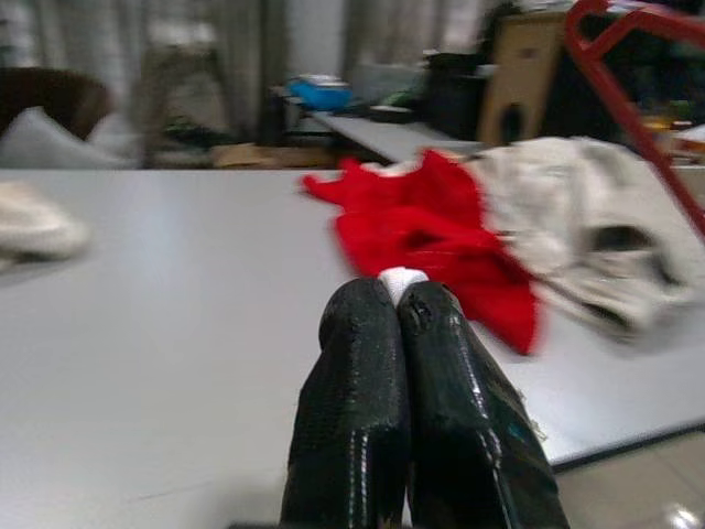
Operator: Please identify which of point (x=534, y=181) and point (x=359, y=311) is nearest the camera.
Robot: point (x=359, y=311)
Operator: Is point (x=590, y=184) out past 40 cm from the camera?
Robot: yep
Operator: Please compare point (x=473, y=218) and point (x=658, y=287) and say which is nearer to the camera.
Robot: point (x=658, y=287)
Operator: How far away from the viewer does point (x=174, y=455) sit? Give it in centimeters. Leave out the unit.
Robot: 26.4
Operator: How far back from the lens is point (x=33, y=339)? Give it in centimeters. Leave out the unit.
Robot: 34.5
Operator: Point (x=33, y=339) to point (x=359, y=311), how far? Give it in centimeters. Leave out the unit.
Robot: 37.0
